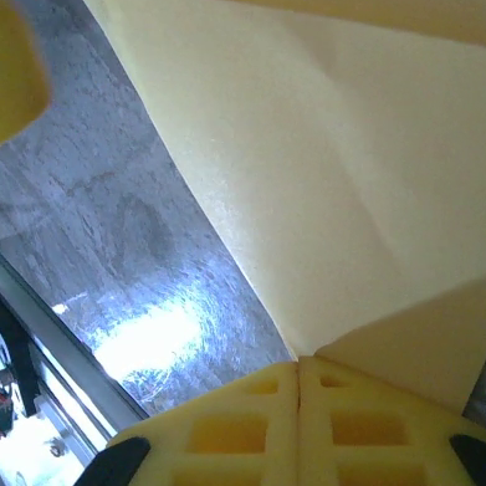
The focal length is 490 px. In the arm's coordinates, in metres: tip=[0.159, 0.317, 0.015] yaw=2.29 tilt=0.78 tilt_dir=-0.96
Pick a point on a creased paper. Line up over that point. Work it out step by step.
Creased paper: at (393, 151)
Spot straight below the gripper: (303, 381)
Gap right in the image ≈ 0.019 m
Gap up in the image ≈ 0.050 m
Image right, in the arm's axes = (cos(yaw), sin(yaw)) = (cos(2.29), sin(2.29)) = (-0.659, 0.752)
Image up, in the arm's axes = (-sin(yaw), cos(yaw)) = (-0.752, -0.659)
Move = gap right × image right + gap up × image up = 0.019 × (-0.659, 0.752) + 0.050 × (-0.752, -0.659) = (-0.050, -0.019) m
Target = tip + move = (0.159, 0.317) + (-0.050, -0.019) = (0.109, 0.298) m
Distance to move = √((-0.050)² + (-0.019)²) = 0.053 m
Lined up already (within 0.02 m)? 0.053 ≥ 0.02, so no
